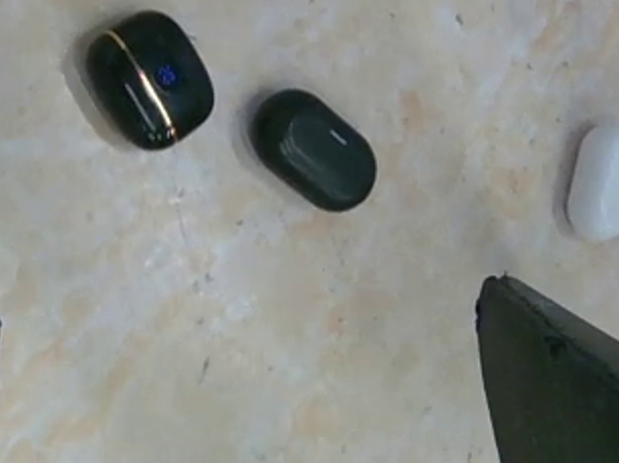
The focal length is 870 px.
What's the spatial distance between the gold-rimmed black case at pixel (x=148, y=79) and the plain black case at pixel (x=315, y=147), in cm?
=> roughly 8.4 cm
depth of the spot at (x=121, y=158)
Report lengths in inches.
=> roughly 14.1 in
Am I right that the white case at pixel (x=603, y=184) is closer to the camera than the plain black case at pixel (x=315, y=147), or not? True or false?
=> false
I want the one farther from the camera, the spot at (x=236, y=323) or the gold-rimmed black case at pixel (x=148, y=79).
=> the spot at (x=236, y=323)
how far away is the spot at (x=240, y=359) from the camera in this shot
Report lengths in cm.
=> roughly 39.7 cm
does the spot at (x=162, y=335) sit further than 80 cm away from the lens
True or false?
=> false
